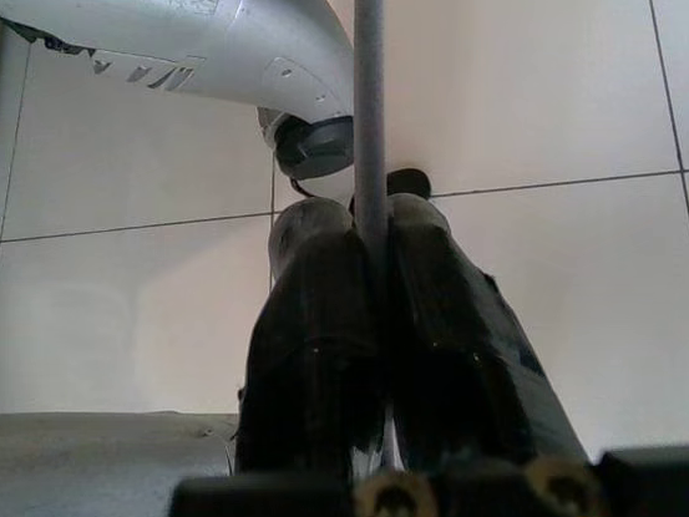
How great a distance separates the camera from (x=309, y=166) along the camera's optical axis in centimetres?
43.7

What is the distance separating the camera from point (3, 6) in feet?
0.635

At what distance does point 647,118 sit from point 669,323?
0.792 ft

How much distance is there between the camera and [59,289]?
0.825 metres

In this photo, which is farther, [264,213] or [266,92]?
[264,213]

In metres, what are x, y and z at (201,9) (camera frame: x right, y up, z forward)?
(-0.071, 0.124, 0.242)

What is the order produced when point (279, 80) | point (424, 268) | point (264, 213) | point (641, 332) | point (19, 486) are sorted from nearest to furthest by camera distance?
point (424, 268), point (19, 486), point (279, 80), point (641, 332), point (264, 213)

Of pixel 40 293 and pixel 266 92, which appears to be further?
pixel 40 293

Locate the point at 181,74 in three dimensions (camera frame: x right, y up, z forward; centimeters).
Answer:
(-9.3, 10.6, 27.9)

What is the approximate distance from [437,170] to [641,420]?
371 mm

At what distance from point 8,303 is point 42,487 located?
876 millimetres

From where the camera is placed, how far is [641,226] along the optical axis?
58.0 cm

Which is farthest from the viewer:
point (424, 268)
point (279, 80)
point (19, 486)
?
point (279, 80)

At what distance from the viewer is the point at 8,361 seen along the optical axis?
2.721 ft

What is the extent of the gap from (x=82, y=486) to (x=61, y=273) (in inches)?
31.26

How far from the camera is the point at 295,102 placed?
1.124 ft

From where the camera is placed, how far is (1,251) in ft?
2.920

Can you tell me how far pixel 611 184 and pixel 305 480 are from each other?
636mm

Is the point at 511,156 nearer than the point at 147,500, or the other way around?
the point at 147,500

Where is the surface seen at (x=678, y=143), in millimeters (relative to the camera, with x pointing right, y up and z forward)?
(389, 134, 582)

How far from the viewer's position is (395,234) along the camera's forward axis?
0.247 feet

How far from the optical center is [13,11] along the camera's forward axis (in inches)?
7.76

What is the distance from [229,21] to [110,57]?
0.210 feet
